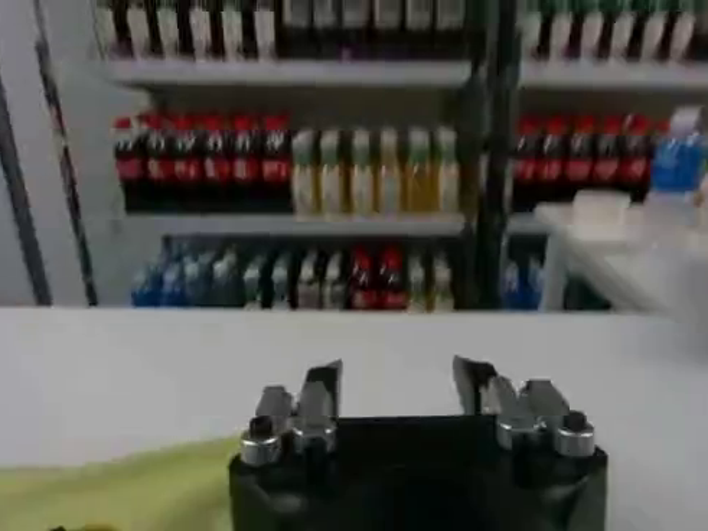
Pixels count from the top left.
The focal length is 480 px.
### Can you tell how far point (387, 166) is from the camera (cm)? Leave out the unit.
111.5

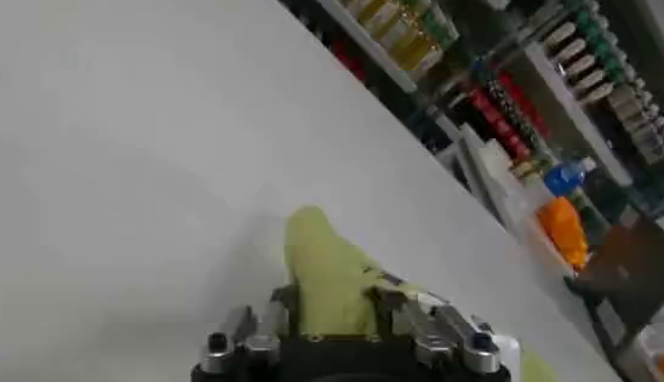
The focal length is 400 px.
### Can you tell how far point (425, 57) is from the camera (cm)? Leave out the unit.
133.9

